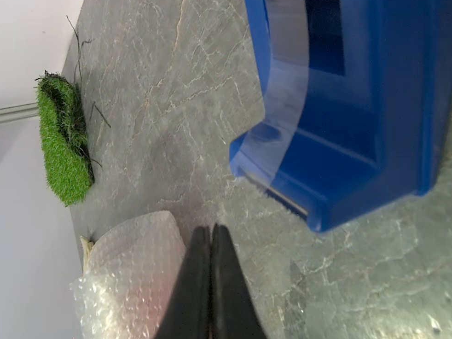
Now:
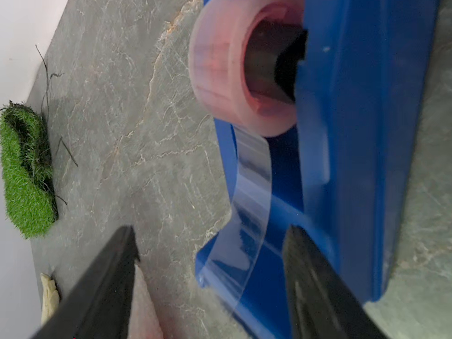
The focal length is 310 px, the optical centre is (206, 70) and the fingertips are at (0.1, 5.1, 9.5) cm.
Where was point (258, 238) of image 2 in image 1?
[294, 116]
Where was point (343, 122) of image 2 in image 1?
out of view
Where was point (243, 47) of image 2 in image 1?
out of view
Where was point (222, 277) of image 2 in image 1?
[256, 159]
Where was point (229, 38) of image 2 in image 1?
out of view
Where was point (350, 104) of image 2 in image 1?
out of view
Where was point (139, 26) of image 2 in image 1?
out of view
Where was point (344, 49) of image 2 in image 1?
out of view
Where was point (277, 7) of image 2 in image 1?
out of view
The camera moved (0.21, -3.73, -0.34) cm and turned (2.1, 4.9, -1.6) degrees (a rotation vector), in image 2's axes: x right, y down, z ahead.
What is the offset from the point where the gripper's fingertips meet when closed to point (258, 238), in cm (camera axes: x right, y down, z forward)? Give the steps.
In image 1: (294, 116)
Lens distortion: small
Without the rotation = (294, 116) rotated by (-2.1, -4.9, 1.6) degrees = (265, 129)
Parallax in y = 129 - 238 = -109 px
Pixels from centre = 129 - 70 = 59 px
Depth = (focal length * move down - pixels from centre * move ahead) / parallax = (310 * (-3.73) - 59 * (-0.34)) / (-109) = (-1156.3 - (-20.06)) / (-109) = -1136.24 / (-109) = 10.4 cm
Right of the camera ≈ 1.8 cm
Down from the camera ≈ 5.2 cm
From the fingertips = (right, down, depth) - fingertips = (1.8, 5.2, 10.4) - (0.1, 5.1, 9.5) = (1.7, 0.1, 0.9) cm
Between the fingers? maybe
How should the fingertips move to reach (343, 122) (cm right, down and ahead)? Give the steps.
In image 1: out of view, so can't triangulate
Depth ≈ 8.5 cm
Right of the camera = (x - centre x) * depth / focal length = (343 - 206) * 8.5 / 310 = 3.8 cm
Down from the camera = (y - centre y) * depth / focal length = (122 - 70) * 8.5 / 310 = 1.4 cm
From the fingertips = (right, down, depth) - fingertips = (3.8, 1.4, 8.5) - (0.1, 5.1, 9.5) = (3.7, -3.7, -1.0) cm
Between the fingers? no
